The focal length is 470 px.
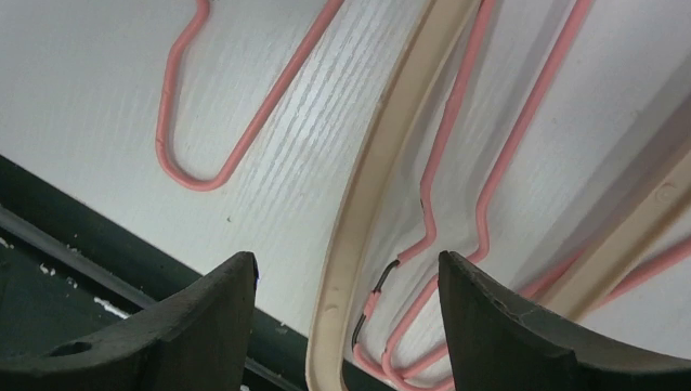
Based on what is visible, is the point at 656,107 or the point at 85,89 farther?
the point at 85,89

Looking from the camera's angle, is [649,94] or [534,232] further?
[534,232]

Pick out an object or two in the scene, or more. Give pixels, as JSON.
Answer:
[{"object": "beige hanger", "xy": [381, 163]}]

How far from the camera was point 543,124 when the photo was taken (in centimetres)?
17.2

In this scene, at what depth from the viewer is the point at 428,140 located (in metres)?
0.183

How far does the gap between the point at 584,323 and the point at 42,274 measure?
10.23 inches

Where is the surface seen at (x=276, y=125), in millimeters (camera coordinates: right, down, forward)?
(-28, -29, 195)

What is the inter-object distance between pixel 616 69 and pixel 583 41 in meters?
0.015

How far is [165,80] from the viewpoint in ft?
0.659

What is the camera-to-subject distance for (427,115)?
0.591 ft

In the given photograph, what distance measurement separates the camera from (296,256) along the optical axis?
20.8 centimetres

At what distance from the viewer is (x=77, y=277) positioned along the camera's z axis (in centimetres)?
24.0

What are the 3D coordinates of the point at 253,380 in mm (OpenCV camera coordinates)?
(-46, 93, 232)

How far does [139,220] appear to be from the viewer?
0.222 m

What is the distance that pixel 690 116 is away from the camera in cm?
16.0

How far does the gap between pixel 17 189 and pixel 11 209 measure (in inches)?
0.53

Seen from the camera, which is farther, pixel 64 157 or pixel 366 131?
pixel 64 157

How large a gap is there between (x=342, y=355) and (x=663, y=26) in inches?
6.95
